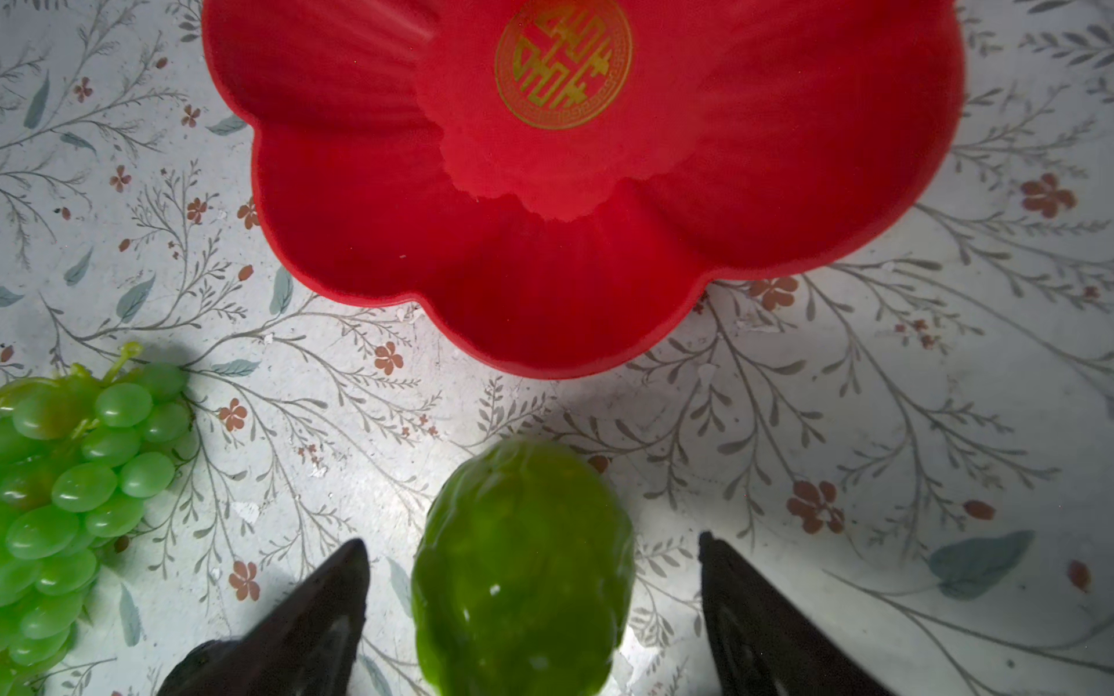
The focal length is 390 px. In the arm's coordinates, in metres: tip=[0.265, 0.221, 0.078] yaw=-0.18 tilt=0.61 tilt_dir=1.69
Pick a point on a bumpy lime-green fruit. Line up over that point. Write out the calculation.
Bumpy lime-green fruit: pixel (521, 566)
Spot straight below the gripper: (534, 559)
Error right in the image ≈ -0.003 m
Error up in the image ≈ -0.002 m
Image right, in the arm's axes = (cos(yaw), sin(yaw)) = (cos(-0.18), sin(-0.18)) = (0.984, -0.179)
Image up, in the arm's axes = (-sin(yaw), cos(yaw)) = (0.179, 0.984)
Move = error right × image right + error up × image up = -0.003 × (0.984, -0.179) + (-0.002) × (0.179, 0.984) = (-0.003, -0.001) m
Target = tip + move = (0.265, 0.221) + (-0.003, -0.001) = (0.262, 0.220) m
Length of the move = √((-0.003)² + (-0.001)²) = 0.003 m
Lined up already (within 0.02 m)? 0.003 < 0.02, so yes
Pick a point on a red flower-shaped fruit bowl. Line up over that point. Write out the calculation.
Red flower-shaped fruit bowl: pixel (361, 180)
Spot straight below the gripper: (534, 559)
Error right in the image ≈ -0.075 m
Error up in the image ≈ 0.116 m
Image right, in the arm's axes = (cos(yaw), sin(yaw)) = (cos(-0.18), sin(-0.18)) = (0.984, -0.179)
Image up, in the arm's axes = (-sin(yaw), cos(yaw)) = (0.179, 0.984)
Move = error right × image right + error up × image up = -0.075 × (0.984, -0.179) + 0.116 × (0.179, 0.984) = (-0.053, 0.128) m
Target = tip + move = (0.265, 0.221) + (-0.053, 0.128) = (0.212, 0.349) m
Length of the move = √((-0.053)² + 0.128²) = 0.139 m
Lined up already (within 0.02 m)? 0.139 ≥ 0.02, so no
